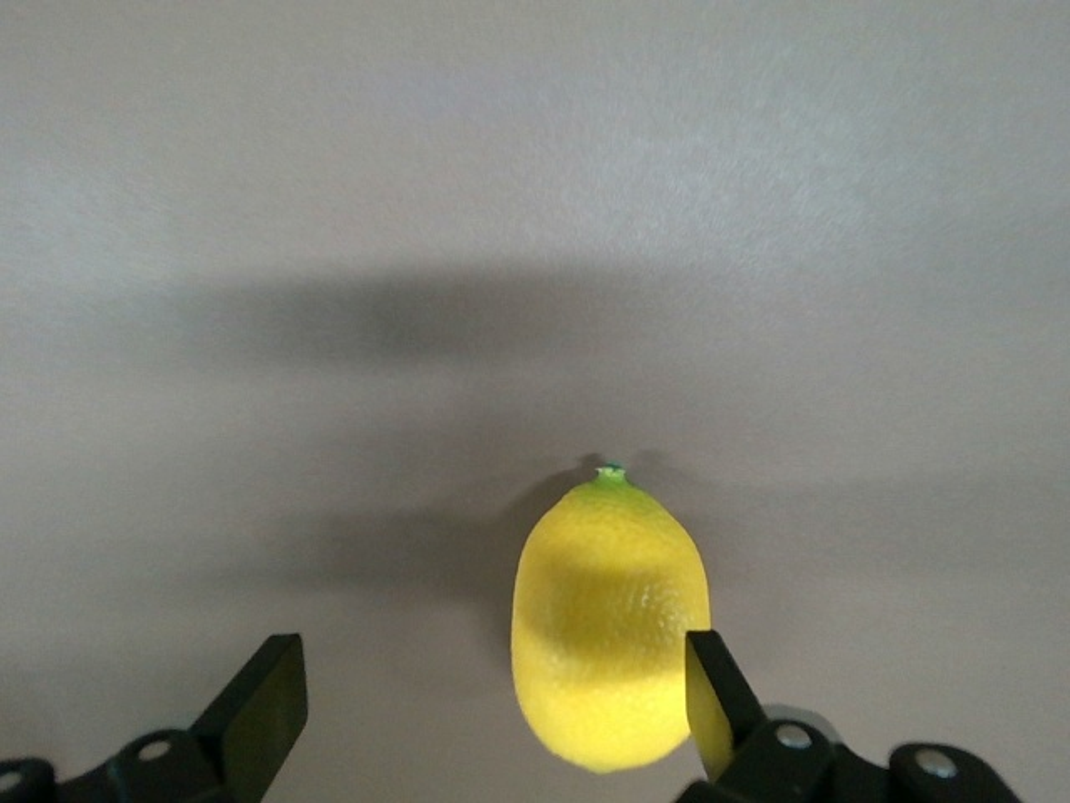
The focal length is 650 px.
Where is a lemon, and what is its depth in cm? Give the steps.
Location: (611, 593)
Endpoints: (580, 765), (636, 487)
Size in the image = √((636 - 580)² + (765 - 487)²) = 284 px
Real size ≈ 8.2 cm
Distance from the camera = focal length × real size / size in the image = 650 × 8.2 / 284 = 18.8 cm
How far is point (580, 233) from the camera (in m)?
0.203
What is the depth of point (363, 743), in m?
0.255
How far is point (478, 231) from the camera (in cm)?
20.5
